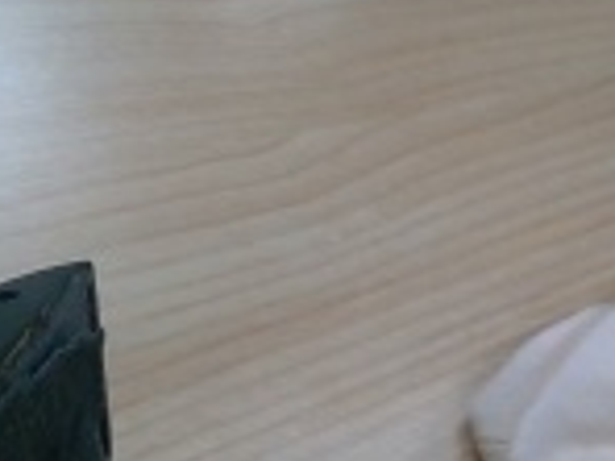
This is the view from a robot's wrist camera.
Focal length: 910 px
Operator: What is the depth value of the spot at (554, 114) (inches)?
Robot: Maybe 10 in.
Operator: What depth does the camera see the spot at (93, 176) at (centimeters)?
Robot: I'd estimate 20 cm.
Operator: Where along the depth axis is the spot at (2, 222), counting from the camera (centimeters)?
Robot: Maybe 18 cm.
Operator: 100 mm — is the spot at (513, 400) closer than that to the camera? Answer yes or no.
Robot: No
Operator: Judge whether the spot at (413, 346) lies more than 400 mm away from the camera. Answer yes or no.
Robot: No
